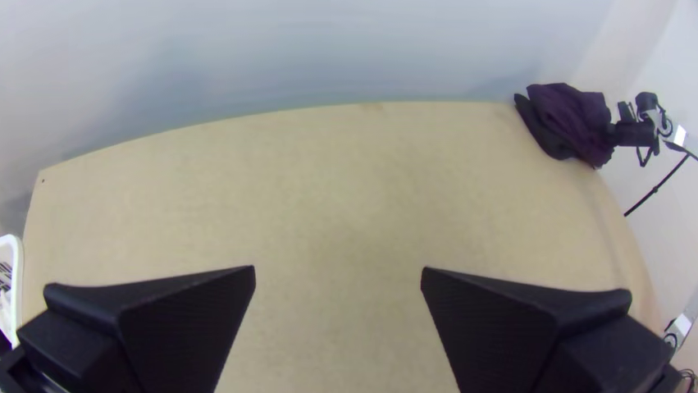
**How far is the spot at pixel x=454, y=203 from where the picture was taken (m)? Number only.**
0.368

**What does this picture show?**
A mostly bare, light tan surface seen between two black gripper fingers, with a dark bundle and some black equipment near the upper right.

**Estimate how far from the lens the spot at pixel x=389, y=255 is. (in m) Number only.**
0.307

**What depth would a depth sensor at the camera report for the bunched cloth near x=571, y=124 (m)? Number only.**
0.483

**Is the gap between the camera and the spot at pixel x=300, y=44 smaller than 0.3 m?**
Nope.

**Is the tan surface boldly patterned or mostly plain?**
Mostly plain.

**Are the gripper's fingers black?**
Yes, they're black.

